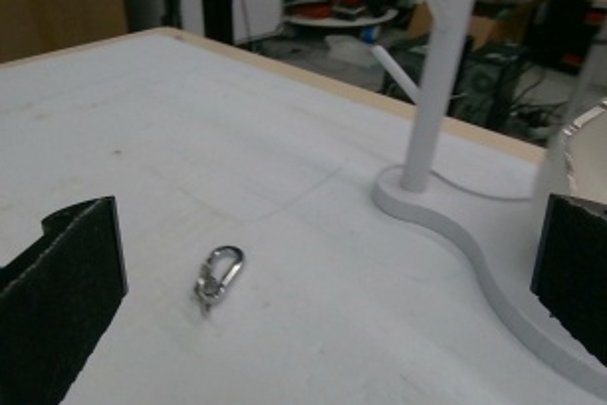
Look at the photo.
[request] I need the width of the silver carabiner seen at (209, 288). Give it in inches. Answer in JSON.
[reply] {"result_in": 0.8}
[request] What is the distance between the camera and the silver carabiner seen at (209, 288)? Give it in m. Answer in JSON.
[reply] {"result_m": 0.257}
